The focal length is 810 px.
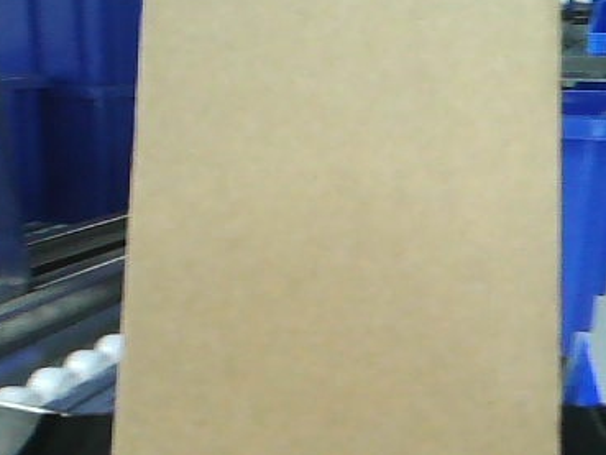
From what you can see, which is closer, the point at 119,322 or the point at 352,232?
the point at 352,232

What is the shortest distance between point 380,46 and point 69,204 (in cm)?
93.4

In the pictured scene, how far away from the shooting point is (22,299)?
632 mm

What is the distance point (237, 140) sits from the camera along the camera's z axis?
0.279 feet

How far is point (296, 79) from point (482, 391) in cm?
3.8

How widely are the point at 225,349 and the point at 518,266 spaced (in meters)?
0.03

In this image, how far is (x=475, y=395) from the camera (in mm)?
85

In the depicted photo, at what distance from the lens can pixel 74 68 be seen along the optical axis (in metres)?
0.93

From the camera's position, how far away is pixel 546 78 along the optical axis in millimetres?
86

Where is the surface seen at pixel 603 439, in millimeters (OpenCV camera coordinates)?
(34, 24, 93)

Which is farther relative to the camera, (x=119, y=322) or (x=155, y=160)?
(x=119, y=322)

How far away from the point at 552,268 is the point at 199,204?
0.04 metres

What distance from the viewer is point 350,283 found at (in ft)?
0.27

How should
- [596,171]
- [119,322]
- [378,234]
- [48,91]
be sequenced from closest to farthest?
[378,234]
[596,171]
[119,322]
[48,91]

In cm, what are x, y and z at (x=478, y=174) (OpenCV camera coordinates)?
(1.8, -0.5, 8.4)

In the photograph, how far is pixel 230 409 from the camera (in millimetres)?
86

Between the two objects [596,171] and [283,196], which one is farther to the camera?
[596,171]

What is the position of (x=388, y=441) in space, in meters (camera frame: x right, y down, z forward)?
(0.009, 0.023, 0.086)

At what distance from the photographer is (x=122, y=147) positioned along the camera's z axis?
962 millimetres

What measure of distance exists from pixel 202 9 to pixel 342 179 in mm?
24

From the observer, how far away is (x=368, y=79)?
8.4 cm

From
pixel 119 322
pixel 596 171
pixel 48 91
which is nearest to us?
pixel 596 171
